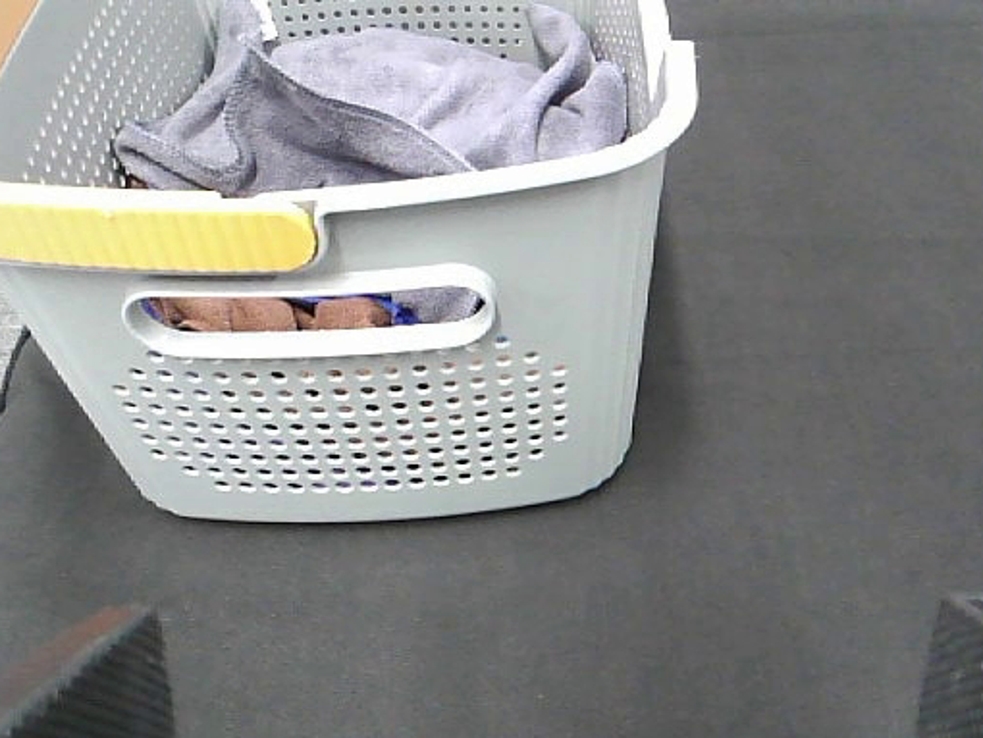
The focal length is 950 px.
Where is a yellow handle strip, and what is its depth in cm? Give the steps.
Position in the image: (126, 230)
Edge pixels: (122, 269), (127, 192)
Size in the image = √((127 - 122)² + (269 - 192)²) = 77 px
Physical size ≈ 2.4 cm
Distance = focal length × physical size / size in the image = 950 × 2.4 / 77 = 29.6 cm
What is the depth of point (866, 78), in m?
0.663
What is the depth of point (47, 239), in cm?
28.3
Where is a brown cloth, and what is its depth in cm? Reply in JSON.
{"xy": [251, 315], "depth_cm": 43.8}
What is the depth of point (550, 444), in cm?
39.2
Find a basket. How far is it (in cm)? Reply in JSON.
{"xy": [374, 415], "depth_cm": 36.2}
